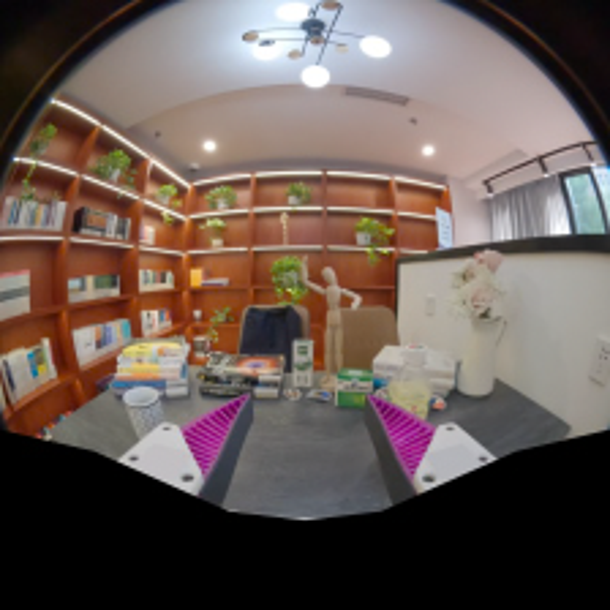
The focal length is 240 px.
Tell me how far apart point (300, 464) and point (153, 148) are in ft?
8.507

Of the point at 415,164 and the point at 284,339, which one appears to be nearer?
the point at 284,339

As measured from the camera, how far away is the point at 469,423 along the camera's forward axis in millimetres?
374

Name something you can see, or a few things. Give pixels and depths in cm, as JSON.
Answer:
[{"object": "green box", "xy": [349, 388], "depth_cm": 51.3}, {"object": "dark grey table", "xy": [303, 458], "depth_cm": 34.5}, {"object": "wooden mannequin", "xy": [330, 300], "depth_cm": 60.5}, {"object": "chair", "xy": [366, 325], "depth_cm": 127.7}]

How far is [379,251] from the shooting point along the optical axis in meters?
2.466

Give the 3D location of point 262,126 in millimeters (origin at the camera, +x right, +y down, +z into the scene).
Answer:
(-395, -1597, 1673)

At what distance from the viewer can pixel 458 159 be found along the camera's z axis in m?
1.813

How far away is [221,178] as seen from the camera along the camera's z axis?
234.4 centimetres

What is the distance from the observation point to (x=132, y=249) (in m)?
1.592

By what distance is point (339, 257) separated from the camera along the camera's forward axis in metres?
2.574

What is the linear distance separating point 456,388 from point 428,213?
262.9 cm

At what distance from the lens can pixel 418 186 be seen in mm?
2446

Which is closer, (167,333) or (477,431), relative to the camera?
(477,431)

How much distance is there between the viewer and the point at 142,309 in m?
2.031

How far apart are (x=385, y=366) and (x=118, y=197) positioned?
2244 millimetres

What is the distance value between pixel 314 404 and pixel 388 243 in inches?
92.00

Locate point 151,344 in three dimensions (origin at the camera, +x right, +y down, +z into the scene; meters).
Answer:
(-0.481, 0.126, 0.615)

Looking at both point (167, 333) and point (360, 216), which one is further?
point (360, 216)
